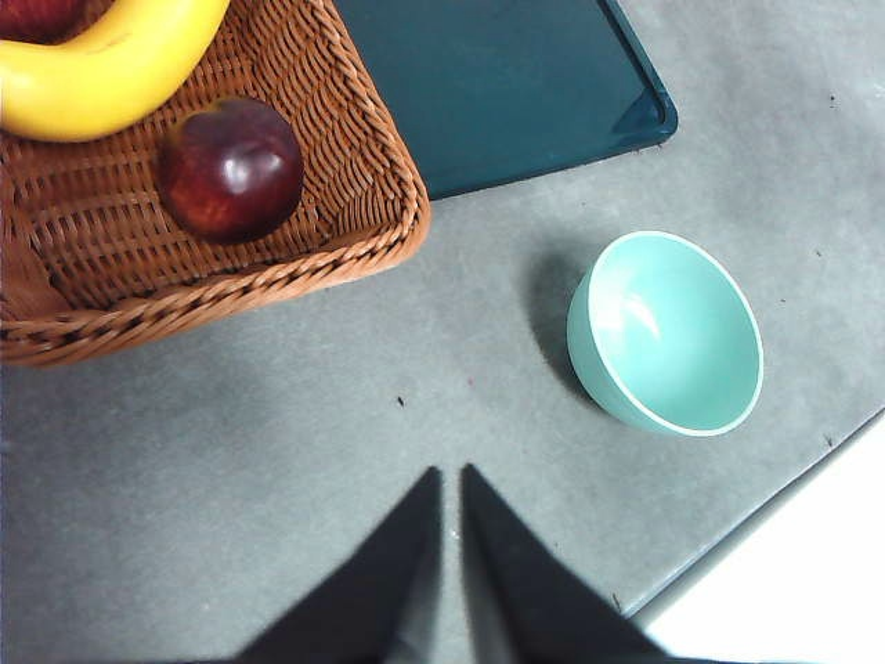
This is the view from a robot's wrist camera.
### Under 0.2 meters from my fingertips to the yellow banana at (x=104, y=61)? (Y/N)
N

